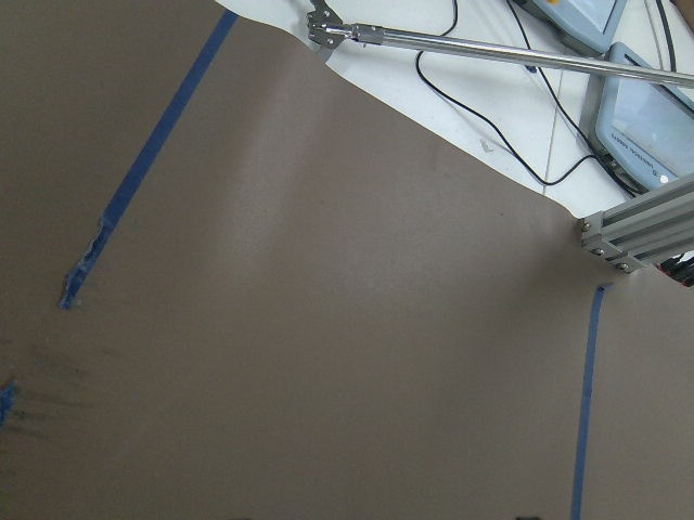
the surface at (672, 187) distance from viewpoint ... 41 cm
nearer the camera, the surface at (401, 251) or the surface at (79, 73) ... the surface at (79, 73)
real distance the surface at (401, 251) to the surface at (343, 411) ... 13 cm
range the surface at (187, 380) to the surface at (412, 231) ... 21 cm
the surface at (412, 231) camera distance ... 41 cm
